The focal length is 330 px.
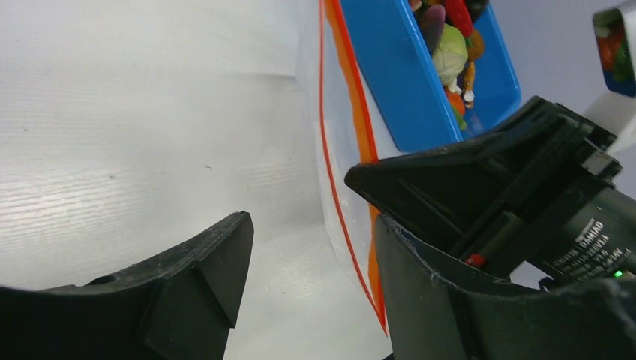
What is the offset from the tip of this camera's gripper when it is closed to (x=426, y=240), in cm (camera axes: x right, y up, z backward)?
(6.7, -1.7, -4.4)

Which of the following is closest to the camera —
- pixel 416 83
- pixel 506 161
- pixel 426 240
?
pixel 506 161

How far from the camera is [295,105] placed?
0.440 meters

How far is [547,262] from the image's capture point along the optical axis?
0.542 ft

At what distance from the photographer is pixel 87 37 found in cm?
29.9

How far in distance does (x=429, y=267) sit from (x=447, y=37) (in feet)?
1.702

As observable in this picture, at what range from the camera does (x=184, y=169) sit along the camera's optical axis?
0.336 meters

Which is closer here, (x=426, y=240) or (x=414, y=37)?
(x=426, y=240)

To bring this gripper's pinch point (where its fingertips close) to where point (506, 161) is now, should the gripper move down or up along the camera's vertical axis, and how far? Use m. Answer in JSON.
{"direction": "up", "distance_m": 0.027}

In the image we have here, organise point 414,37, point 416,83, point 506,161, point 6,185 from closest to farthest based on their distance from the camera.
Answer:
1. point 506,161
2. point 6,185
3. point 414,37
4. point 416,83

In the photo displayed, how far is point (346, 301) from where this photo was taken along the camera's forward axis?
0.445 meters

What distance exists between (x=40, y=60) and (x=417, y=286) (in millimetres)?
352

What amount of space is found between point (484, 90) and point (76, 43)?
2.177ft

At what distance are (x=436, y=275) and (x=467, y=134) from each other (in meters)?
0.517

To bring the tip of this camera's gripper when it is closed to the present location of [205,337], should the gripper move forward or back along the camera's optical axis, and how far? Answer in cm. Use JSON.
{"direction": "back", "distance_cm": 4.9}

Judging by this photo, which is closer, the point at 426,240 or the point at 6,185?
the point at 426,240

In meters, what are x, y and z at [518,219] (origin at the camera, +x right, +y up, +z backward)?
(0.095, -0.017, -0.157)

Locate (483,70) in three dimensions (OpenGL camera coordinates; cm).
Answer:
(32.1, 22.5, -64.4)

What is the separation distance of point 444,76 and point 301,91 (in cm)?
24.5

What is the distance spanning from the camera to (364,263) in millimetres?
475

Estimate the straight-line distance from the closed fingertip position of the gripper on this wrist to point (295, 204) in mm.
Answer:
268

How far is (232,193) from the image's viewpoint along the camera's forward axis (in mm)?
365

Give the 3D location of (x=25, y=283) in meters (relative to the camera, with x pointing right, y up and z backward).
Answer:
(-0.229, -0.077, -0.248)

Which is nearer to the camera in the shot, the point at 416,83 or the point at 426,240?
the point at 426,240

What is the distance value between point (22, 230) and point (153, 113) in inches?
5.71

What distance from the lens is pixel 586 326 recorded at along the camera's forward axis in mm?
35

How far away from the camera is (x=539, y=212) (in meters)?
0.157
